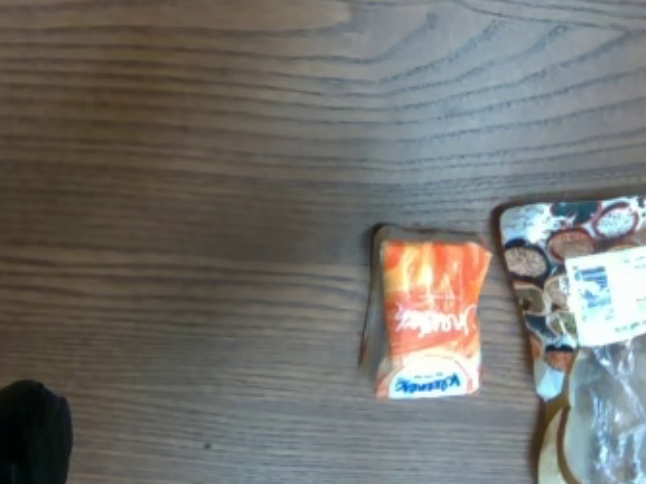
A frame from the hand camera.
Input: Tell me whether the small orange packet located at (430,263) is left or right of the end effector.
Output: The answer is right.
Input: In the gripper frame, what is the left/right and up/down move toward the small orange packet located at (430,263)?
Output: Go 1 inch to the right and 3 inches down.
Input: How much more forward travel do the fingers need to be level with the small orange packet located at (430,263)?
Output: 7 inches or so.
